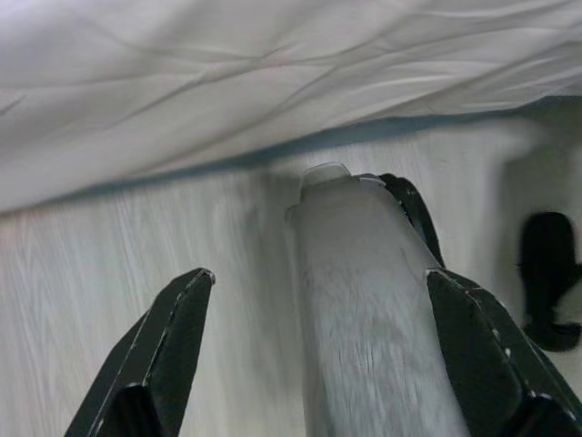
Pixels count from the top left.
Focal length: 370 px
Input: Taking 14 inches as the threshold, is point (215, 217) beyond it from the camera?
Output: yes
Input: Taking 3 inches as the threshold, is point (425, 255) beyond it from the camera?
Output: yes
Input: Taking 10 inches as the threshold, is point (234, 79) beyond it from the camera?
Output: no
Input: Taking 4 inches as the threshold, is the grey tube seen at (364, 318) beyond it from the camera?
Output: yes
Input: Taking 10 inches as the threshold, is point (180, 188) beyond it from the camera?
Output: yes
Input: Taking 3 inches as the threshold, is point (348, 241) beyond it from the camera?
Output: yes
